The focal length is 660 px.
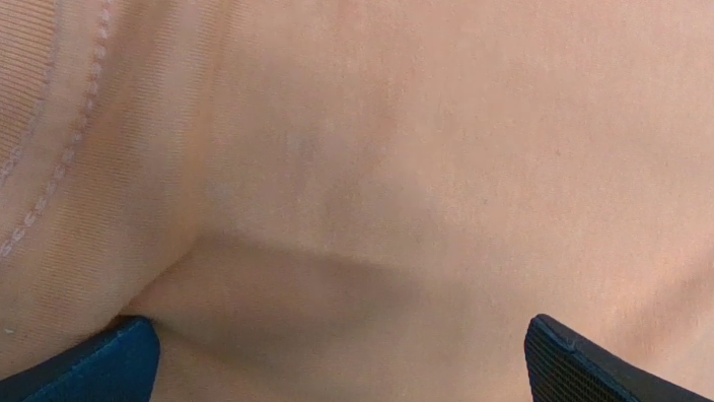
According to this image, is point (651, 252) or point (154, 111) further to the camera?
point (651, 252)

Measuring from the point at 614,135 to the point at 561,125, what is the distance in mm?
19

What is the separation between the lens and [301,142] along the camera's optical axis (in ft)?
0.49

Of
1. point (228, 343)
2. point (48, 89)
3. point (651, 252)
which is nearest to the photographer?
point (48, 89)

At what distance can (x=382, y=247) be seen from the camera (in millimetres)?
159

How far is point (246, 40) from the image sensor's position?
0.14 meters

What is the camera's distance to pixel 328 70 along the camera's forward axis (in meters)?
0.15

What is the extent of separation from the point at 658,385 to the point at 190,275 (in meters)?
0.10

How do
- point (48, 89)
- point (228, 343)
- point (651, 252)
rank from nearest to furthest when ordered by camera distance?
1. point (48, 89)
2. point (228, 343)
3. point (651, 252)

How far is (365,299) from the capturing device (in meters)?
0.16

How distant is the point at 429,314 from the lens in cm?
16.8

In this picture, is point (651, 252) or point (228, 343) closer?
point (228, 343)

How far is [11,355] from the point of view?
0.452 ft

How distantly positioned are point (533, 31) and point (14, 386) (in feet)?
0.45

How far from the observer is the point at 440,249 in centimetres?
16.5

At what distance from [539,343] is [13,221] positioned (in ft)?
0.36

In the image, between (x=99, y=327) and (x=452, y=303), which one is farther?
(x=452, y=303)

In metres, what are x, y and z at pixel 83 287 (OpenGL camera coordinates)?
(-0.058, -0.019, -0.139)

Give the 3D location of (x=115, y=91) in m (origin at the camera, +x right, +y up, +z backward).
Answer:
(-0.049, 0.022, -0.135)

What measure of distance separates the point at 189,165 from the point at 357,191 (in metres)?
0.04

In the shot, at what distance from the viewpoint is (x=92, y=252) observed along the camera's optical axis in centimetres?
13.9

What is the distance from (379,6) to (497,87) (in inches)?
1.45

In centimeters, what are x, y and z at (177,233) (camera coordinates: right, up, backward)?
(-3.9, -0.7, -14.5)
